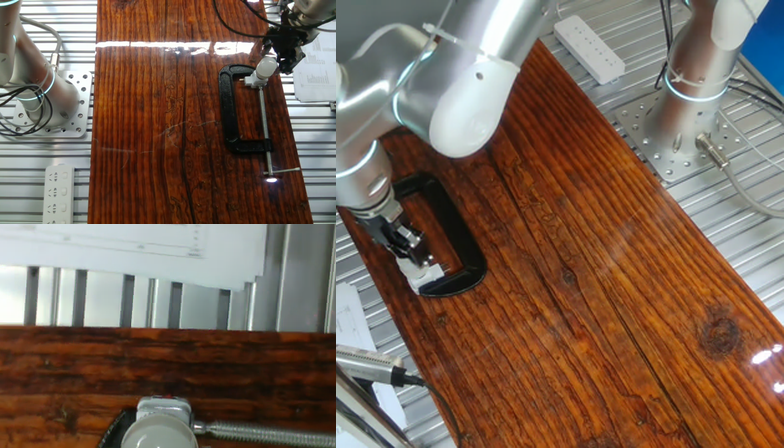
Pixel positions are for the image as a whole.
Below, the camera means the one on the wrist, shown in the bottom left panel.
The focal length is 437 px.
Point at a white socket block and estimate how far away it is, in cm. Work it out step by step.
Position in the image: (164, 404)
Endpoints: (137, 406), (191, 412)
Apparent size = sqrt((191 - 137)^2 + (412 - 406)^2) = 54 px
Physical size: about 4.2 cm
Depth = focal length * physical size / apparent size = 437 * 4.2 / 54 = 34.0 cm
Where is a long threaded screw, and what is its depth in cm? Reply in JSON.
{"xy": [308, 440], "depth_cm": 33.9}
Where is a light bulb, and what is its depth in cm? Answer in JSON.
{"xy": [158, 438], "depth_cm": 24.5}
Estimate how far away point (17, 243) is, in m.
0.36
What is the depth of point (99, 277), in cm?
36.0
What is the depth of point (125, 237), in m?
0.35
